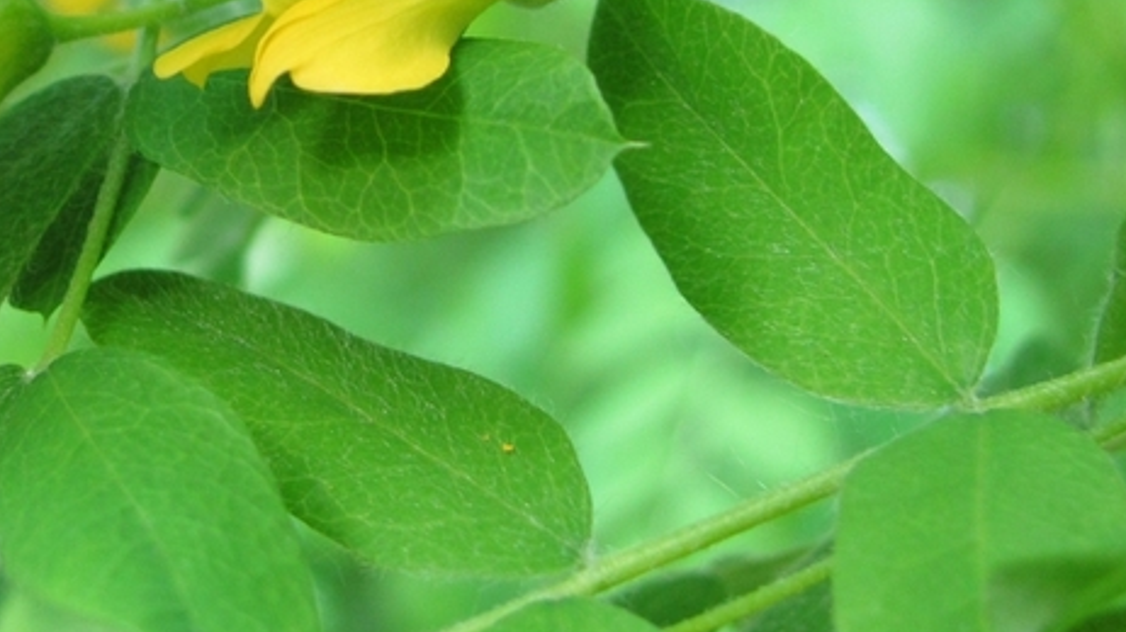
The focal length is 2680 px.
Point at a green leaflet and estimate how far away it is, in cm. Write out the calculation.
Pixel: (368, 431)
Edge pixels: (96, 285), (582, 548)
Apparent size = sqrt((582 - 96)^2 + (548 - 285)^2) = 553 px
Actual size ≈ 2.2 cm
Depth = focal length * actual size / apparent size = 2680 * 2.2 / 553 = 10.7 cm
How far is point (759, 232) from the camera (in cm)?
10.8
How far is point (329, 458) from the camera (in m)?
0.104
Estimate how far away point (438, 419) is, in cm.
10.7
